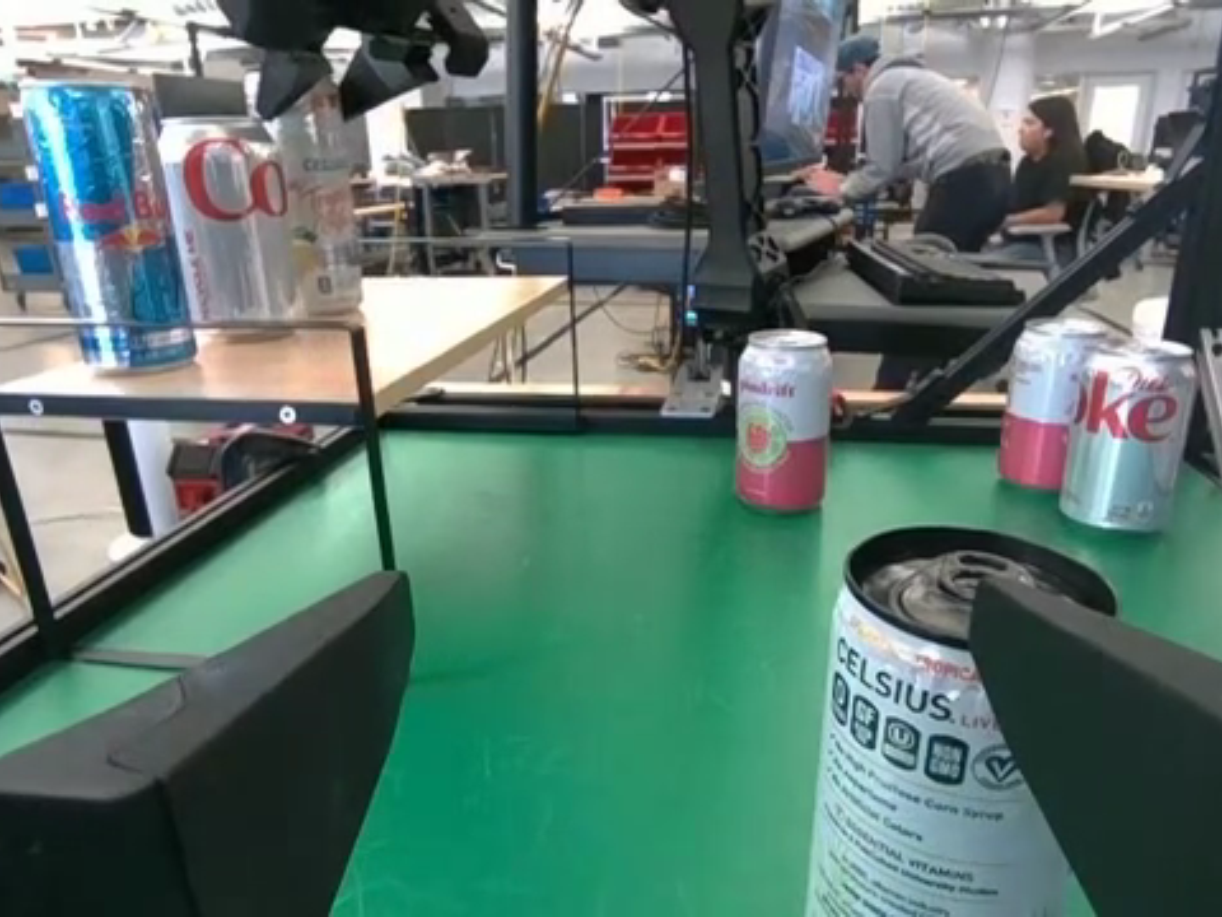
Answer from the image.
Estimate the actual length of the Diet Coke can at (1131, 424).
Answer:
12.3 cm or so.
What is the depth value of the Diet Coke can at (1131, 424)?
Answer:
Maybe 52.2 cm.
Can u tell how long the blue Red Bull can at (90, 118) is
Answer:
13.0 cm end to end.
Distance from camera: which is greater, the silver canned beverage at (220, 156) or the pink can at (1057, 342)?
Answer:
The pink can is deeper.
